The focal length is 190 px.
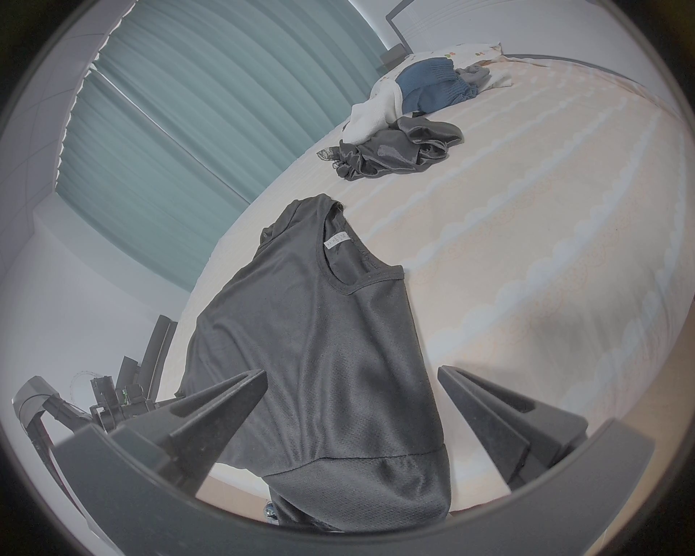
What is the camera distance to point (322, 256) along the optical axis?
24.5cm

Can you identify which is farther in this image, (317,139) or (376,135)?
(317,139)

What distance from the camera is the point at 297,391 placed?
0.152 meters

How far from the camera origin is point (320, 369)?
0.503ft

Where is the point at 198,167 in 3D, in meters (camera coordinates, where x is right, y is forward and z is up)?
(-1.254, 1.178, 0.934)

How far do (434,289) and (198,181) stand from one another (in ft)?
6.465

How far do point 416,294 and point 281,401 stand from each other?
16.1cm

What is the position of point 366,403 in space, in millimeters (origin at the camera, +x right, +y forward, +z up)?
(14, 115, -86)

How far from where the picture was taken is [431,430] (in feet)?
0.272

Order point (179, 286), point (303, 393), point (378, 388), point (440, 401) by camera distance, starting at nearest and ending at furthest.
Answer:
point (440, 401), point (378, 388), point (303, 393), point (179, 286)

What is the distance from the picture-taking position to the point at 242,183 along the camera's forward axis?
139.9 cm

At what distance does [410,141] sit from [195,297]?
1.086 m

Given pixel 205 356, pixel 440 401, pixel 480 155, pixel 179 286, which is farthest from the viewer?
pixel 179 286

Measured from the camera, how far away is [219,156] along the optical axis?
46.59 inches

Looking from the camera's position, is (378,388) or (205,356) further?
(205,356)

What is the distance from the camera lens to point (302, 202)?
0.357m

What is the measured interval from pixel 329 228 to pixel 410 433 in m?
0.250

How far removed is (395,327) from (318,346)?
0.080 metres

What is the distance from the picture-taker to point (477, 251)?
5.05 inches

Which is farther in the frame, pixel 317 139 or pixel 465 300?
pixel 317 139

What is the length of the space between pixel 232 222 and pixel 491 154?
1.993 metres

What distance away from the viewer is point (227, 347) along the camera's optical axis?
0.955ft

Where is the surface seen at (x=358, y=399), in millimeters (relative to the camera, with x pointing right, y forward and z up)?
(9, 120, -86)
